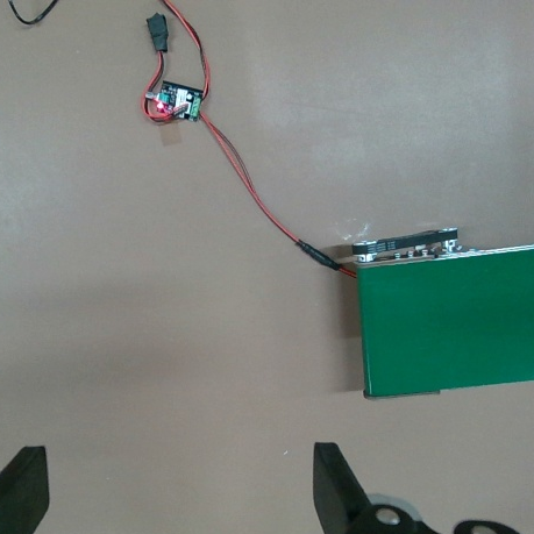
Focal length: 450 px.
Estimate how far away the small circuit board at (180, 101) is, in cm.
51.0
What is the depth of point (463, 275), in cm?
47.7
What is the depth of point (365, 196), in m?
0.54
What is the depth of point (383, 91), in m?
0.51
